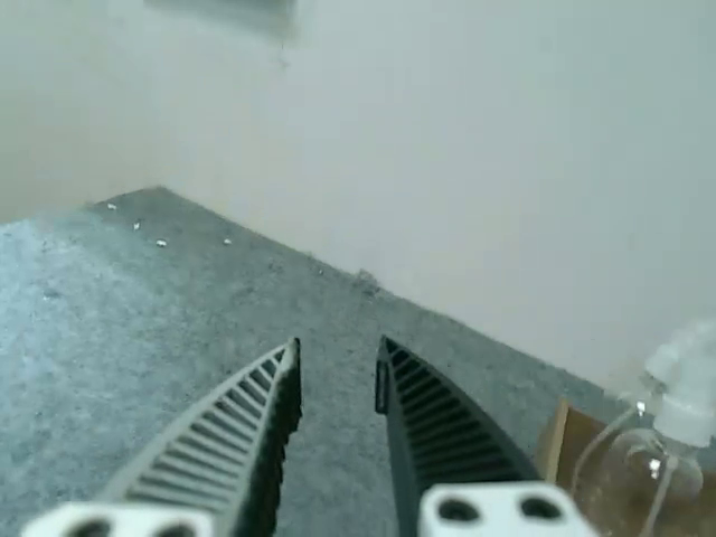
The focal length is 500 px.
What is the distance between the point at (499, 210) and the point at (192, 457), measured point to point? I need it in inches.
Approximately 19.1 in.
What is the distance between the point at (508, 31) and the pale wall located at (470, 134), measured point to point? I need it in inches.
Approximately 3.8 in.
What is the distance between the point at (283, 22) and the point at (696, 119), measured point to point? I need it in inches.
Approximately 16.6 in.
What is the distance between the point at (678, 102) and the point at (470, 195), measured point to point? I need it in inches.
Approximately 7.7 in.
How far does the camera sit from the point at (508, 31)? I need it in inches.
Looks like 18.3 in.
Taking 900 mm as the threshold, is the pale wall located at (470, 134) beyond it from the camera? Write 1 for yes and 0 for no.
0
